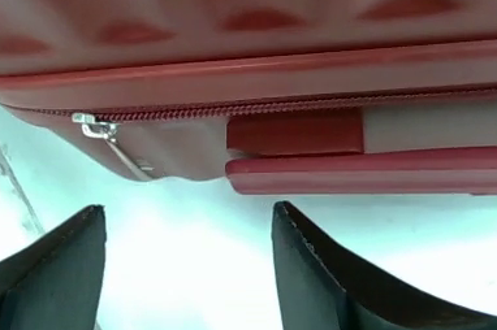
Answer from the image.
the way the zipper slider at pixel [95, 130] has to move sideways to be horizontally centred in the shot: right.
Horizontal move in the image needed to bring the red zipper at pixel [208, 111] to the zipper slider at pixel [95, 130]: left.
